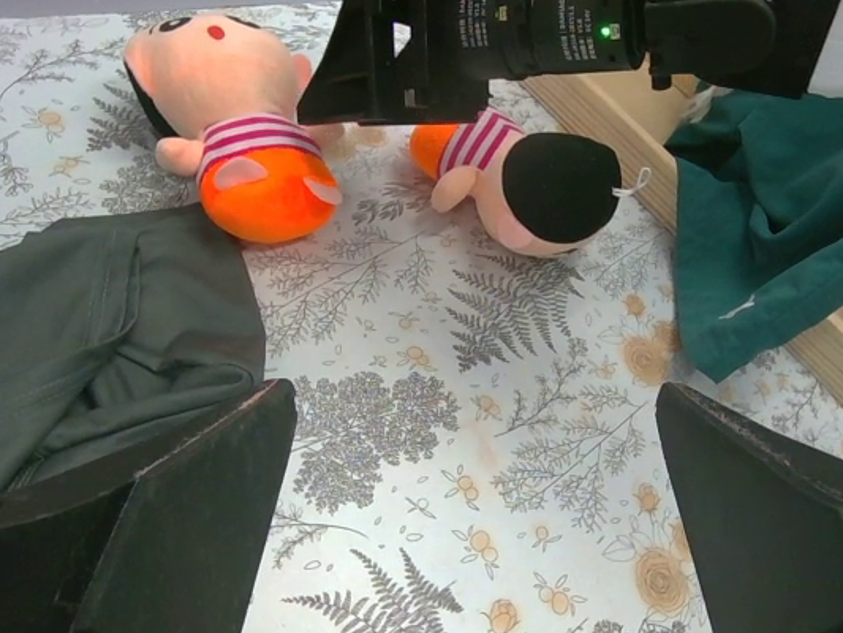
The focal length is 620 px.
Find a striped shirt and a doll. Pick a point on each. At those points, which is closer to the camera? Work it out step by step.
Striped shirt: at (473, 144), depth ≈ 47.1 cm
Doll: at (217, 84), depth ≈ 38.6 cm
Compare the depths: 38.6 < 47.1
Closer: doll
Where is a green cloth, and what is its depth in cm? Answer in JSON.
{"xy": [812, 195], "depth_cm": 48.5}
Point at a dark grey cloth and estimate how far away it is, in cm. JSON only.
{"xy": [125, 329], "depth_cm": 35.0}
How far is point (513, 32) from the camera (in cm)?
31.3
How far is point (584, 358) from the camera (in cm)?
48.5
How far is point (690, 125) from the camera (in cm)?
62.4
